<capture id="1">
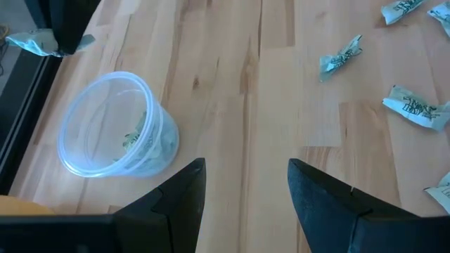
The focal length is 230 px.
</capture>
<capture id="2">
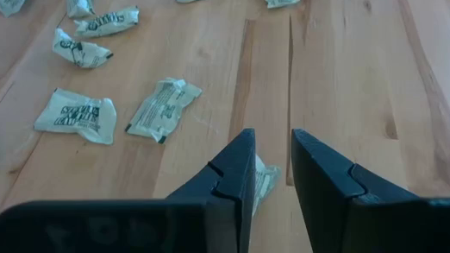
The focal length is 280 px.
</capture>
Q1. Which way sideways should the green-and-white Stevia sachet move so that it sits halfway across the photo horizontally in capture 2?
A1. right

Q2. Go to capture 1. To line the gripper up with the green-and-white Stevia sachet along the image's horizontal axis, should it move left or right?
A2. right

